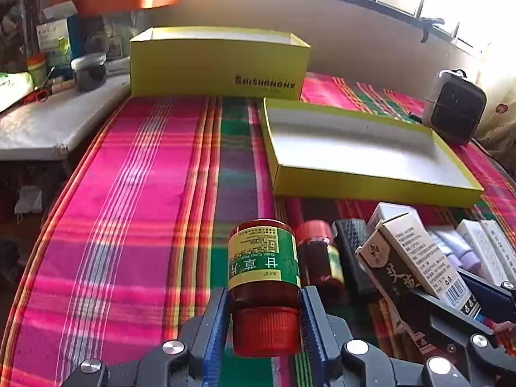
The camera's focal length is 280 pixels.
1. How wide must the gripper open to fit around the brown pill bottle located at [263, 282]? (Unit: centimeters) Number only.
2.9
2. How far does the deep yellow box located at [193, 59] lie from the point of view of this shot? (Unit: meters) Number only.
0.347
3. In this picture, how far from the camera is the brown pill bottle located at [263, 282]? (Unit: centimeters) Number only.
10.5
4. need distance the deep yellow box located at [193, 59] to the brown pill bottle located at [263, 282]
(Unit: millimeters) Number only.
370
